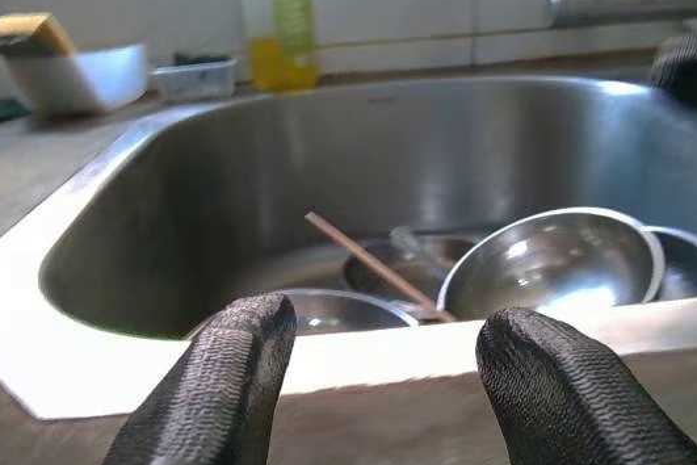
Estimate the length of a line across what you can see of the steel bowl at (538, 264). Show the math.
True size: about 14.5 cm
Opposite edges: (446, 278), (660, 247)
Size in the image = sqrt((660 - 446)^2 + (278 - 247)^2) = 216 px
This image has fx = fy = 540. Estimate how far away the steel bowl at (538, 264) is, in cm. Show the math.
Depth = focal length * true size / size in the image = 540 * 14.5 / 216 = 36.2 cm
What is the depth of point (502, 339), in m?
0.098
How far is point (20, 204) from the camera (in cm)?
29.5
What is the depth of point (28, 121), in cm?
51.4
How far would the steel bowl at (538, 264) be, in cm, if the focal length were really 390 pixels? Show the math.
Depth = focal length * true size / size in the image = 390 * 14.5 / 216 = 26.2 cm
